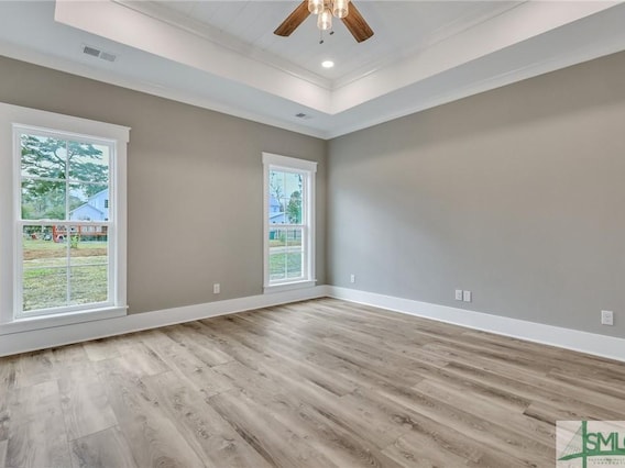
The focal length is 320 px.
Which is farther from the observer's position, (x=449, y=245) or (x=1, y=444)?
(x=449, y=245)

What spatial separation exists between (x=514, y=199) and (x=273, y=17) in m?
3.11

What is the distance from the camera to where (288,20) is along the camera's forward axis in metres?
2.54

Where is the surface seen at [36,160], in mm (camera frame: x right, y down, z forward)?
(-2710, -720, 3208)

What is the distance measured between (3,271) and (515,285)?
16.5 feet

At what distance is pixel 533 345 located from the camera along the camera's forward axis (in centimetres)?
318

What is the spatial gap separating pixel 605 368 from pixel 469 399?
144cm

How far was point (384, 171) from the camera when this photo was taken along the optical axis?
4.76 metres

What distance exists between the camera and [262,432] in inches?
73.0

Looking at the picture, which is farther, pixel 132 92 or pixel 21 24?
pixel 132 92

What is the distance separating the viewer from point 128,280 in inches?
144

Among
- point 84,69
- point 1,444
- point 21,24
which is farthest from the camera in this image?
point 84,69

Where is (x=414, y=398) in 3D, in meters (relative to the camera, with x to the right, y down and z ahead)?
(0.70, 1.13, 2.20)

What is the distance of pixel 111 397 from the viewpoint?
225 centimetres

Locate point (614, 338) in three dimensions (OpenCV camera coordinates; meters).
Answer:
(2.70, 0.94, 2.84)

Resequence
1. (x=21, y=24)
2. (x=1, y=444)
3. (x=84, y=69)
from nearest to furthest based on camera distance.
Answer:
(x=1, y=444) → (x=21, y=24) → (x=84, y=69)

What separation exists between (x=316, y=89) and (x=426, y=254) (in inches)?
106

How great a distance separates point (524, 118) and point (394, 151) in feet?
5.37

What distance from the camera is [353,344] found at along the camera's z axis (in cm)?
327

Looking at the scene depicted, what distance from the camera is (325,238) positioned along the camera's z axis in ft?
18.7

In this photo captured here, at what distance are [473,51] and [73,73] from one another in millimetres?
4040

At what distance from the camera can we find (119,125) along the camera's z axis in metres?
3.59

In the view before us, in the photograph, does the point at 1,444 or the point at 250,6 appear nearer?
the point at 1,444
